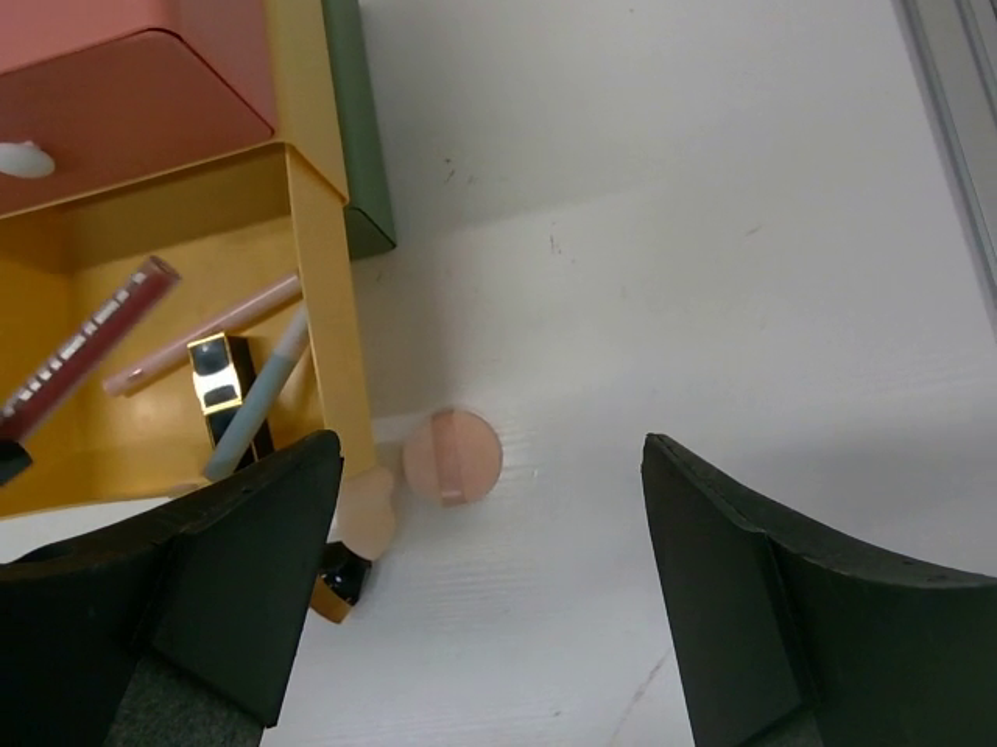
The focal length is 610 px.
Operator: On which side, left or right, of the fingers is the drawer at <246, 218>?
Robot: left
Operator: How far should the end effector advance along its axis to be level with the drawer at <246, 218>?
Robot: 7.7 in
